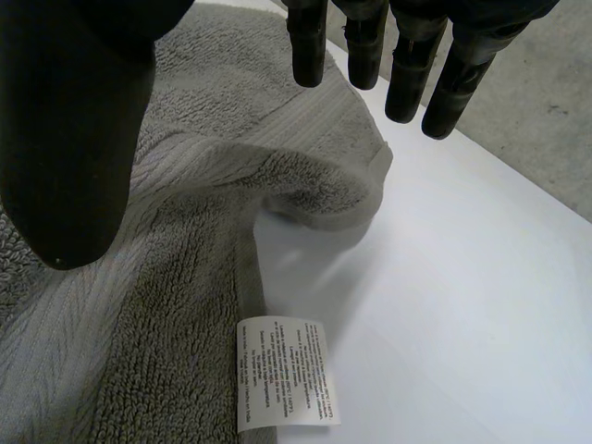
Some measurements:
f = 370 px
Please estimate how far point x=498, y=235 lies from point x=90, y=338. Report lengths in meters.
0.379 m.
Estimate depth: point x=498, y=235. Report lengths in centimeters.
37.8 cm.
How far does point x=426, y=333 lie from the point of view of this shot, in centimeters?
22.6 cm.
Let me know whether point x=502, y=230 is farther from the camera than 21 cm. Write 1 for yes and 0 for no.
1
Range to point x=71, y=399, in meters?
0.125 m.
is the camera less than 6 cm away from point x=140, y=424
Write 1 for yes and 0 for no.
0
